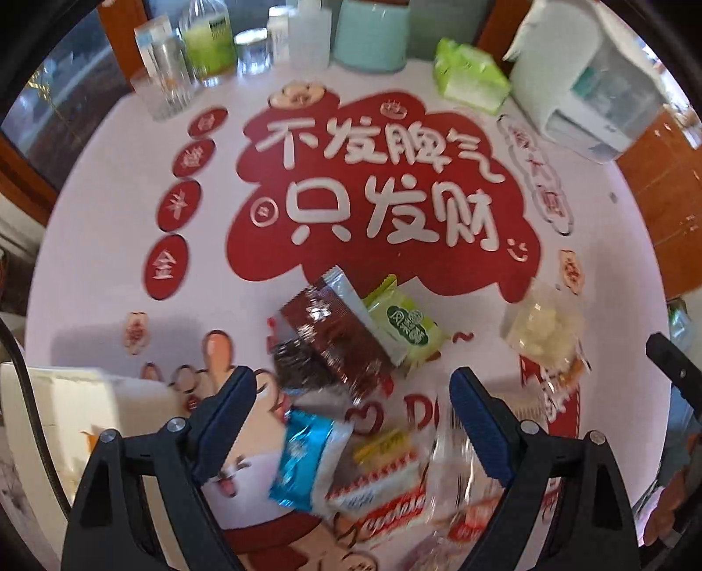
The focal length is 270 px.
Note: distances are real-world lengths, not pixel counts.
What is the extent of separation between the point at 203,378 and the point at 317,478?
11.2cm

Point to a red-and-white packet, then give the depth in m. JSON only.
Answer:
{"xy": [381, 496], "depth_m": 0.144}

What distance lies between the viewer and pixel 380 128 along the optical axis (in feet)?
0.846

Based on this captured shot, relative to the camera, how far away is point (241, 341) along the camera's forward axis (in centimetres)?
19.0

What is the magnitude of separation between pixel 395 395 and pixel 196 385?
154 mm

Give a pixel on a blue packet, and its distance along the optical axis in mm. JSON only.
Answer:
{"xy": [303, 457], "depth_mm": 154}

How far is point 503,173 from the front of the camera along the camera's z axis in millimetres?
258

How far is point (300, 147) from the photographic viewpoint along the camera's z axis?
0.242 m

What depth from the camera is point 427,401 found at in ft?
0.623

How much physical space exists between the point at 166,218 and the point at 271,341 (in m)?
0.165

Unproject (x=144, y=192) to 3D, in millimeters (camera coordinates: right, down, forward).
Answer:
(-227, -116, 218)

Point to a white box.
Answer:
[88,417]

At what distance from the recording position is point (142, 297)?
0.626ft

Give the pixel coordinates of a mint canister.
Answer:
(373, 34)

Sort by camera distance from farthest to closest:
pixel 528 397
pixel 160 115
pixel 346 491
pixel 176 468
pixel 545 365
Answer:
1. pixel 160 115
2. pixel 545 365
3. pixel 528 397
4. pixel 346 491
5. pixel 176 468

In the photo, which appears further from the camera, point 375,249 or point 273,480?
point 375,249

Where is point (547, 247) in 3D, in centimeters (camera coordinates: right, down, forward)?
(22.1, -5.5, 23.7)

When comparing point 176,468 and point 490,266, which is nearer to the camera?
point 176,468

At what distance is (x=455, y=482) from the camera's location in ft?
0.472

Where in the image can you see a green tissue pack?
(469, 74)

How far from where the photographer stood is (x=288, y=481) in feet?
0.490

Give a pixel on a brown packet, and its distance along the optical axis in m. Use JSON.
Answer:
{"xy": [333, 346], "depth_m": 0.165}

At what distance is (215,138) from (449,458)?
376mm
